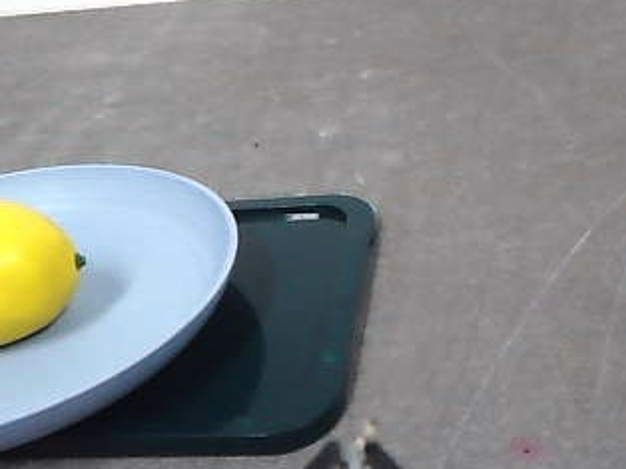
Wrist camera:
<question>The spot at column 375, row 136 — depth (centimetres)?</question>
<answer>50</answer>
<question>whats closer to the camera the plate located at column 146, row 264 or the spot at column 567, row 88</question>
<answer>plate located at column 146, row 264</answer>
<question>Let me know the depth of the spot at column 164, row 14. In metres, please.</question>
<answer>0.74</answer>
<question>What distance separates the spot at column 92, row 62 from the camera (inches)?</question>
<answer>26</answer>
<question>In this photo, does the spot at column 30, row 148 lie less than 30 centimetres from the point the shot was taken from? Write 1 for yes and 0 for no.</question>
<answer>0</answer>
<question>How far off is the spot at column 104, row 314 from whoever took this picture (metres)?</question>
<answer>0.37</answer>
